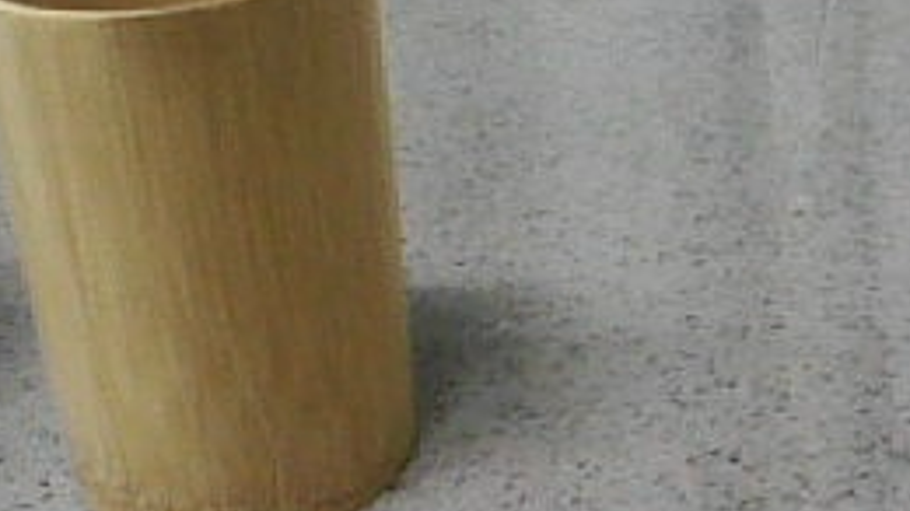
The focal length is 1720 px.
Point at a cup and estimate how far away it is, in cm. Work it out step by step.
Pixel: (176, 36)
Edges: (23, 250), (393, 176)
Size in pixels = √((393 - 23)² + (250 - 176)²) = 377 px
Actual size ≈ 7.7 cm
Depth = focal length · actual size / size in pixels = 1720 · 7.7 / 377 = 35.1 cm
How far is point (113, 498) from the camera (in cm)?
38.1
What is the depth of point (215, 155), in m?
0.334
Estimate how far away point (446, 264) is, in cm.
49.3
